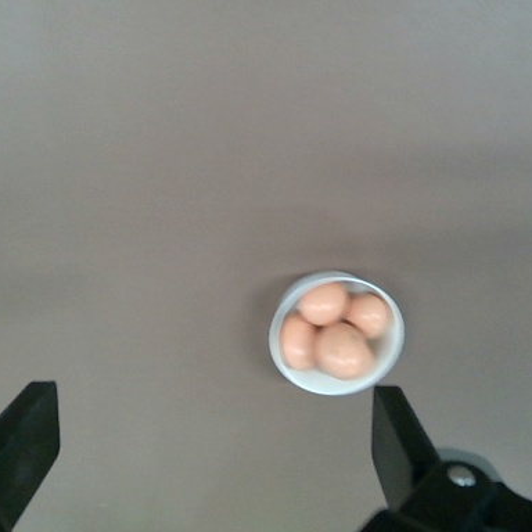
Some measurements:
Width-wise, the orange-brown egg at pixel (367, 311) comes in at 4.2 centimeters.
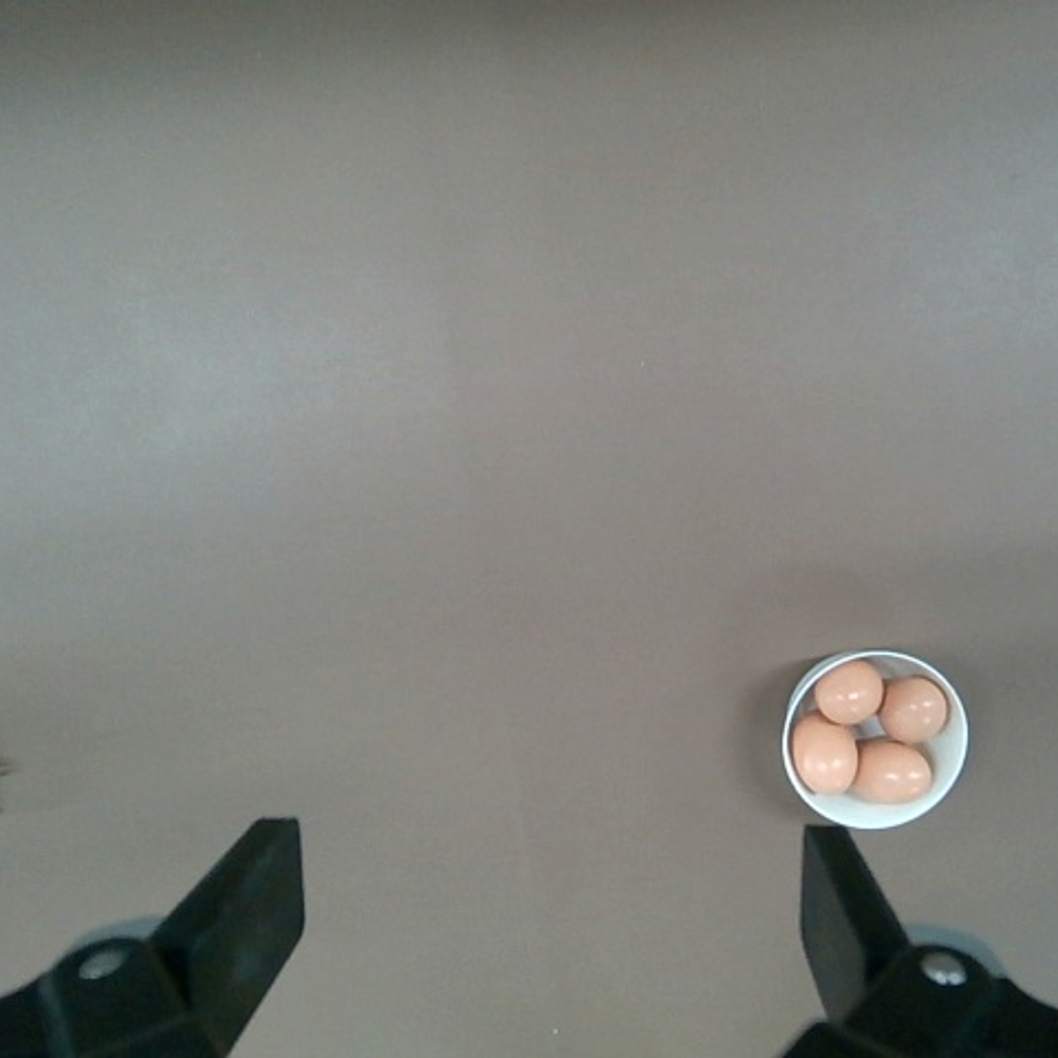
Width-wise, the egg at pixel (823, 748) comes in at 4.0 centimeters.
